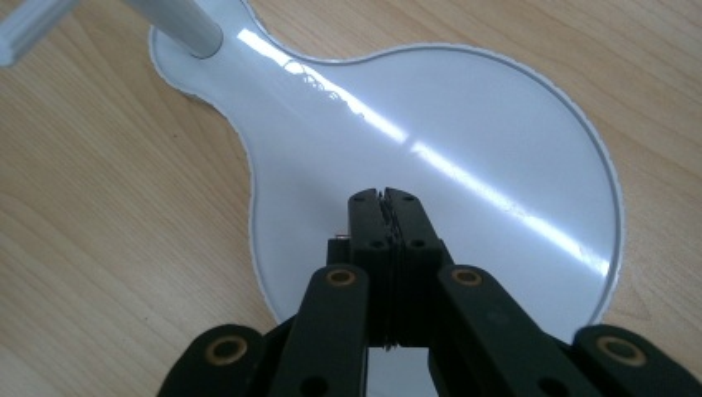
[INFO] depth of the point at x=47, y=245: 20.6 cm
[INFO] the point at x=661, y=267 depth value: 16.4 cm
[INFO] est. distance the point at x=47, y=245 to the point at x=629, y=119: 31.4 cm
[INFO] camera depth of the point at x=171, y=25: 15.1 cm
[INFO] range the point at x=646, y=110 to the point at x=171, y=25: 21.6 cm
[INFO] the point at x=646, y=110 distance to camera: 16.6 cm
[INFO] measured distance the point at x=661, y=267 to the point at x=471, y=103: 11.6 cm
